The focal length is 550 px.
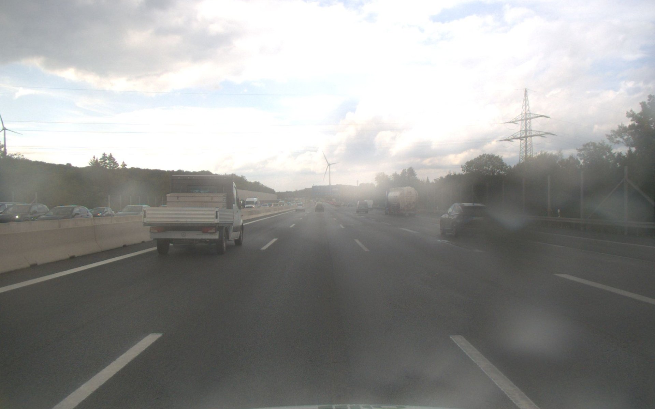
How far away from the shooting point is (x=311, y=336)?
6.38 meters

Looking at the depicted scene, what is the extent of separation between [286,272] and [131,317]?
208 inches

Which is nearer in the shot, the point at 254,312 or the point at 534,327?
the point at 534,327

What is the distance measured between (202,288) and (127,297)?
1.54 metres

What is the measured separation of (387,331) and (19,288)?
7.21 meters

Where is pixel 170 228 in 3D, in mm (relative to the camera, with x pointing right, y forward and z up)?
(-3970, 13439, -644)

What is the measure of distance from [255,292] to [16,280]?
5309mm

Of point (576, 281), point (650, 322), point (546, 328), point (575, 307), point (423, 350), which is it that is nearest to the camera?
point (423, 350)

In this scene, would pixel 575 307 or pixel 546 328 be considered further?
pixel 575 307

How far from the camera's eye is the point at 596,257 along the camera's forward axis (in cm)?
1699

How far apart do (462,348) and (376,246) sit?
14.5 metres

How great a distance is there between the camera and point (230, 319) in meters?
7.30

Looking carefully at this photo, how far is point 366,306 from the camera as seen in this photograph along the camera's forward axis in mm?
8352

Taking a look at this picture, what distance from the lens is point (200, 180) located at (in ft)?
53.0

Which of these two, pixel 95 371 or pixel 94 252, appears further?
pixel 94 252

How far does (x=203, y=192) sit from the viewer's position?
52.2 feet

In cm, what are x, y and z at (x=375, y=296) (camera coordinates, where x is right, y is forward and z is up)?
(73, 934, -154)

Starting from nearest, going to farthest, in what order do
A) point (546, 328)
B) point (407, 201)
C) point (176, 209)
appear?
1. point (546, 328)
2. point (176, 209)
3. point (407, 201)

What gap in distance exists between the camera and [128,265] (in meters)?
13.5

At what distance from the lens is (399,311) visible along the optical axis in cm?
802

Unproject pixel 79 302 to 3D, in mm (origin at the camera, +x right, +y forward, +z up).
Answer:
(-3965, 8637, -1510)

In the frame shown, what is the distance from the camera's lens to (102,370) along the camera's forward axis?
5.08 metres

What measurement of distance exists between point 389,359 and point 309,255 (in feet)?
37.8
